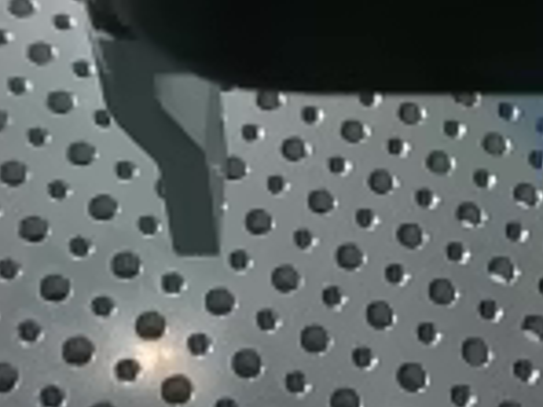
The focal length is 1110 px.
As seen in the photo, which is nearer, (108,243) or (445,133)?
(108,243)

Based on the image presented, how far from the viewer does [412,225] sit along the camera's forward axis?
32.4cm

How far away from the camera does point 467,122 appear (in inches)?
13.55

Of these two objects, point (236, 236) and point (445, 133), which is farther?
point (445, 133)

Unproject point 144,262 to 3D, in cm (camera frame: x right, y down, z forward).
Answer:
(-3.5, 1.6, 31.2)

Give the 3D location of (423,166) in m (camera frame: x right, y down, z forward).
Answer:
(0.046, -0.011, 0.335)

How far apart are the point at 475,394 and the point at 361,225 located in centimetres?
6.1

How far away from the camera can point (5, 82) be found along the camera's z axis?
1.118 feet

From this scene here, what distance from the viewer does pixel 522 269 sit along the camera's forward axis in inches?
12.54

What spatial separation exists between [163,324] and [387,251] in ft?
0.219

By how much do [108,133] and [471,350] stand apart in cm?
12.3

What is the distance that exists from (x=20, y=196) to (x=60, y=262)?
2.4 cm

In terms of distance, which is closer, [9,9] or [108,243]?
[108,243]

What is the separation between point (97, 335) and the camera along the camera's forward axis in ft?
0.984

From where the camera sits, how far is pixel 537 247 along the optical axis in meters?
0.323

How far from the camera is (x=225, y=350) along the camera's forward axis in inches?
11.80

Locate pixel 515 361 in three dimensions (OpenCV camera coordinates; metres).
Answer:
(0.067, 0.043, 0.303)

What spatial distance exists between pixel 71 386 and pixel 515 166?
14.6 cm

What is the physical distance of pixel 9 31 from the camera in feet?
1.151

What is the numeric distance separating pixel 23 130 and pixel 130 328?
2.84 inches

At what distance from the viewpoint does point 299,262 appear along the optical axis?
12.40 inches
